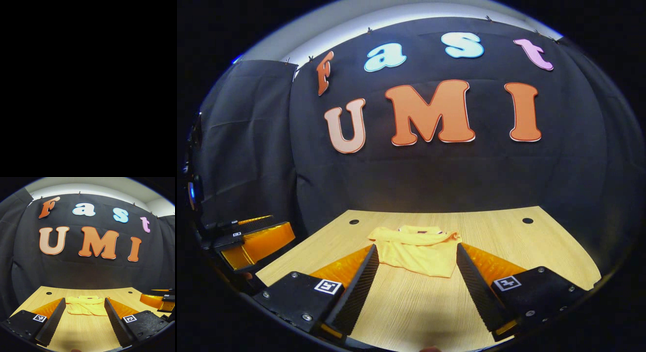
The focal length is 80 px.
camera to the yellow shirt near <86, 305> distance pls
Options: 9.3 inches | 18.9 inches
18.9 inches
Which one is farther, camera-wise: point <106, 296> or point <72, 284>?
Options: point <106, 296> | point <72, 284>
point <72, 284>
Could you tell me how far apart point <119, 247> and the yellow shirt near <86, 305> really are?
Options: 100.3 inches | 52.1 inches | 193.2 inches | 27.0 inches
27.0 inches
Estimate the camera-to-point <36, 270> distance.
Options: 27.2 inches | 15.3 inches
27.2 inches
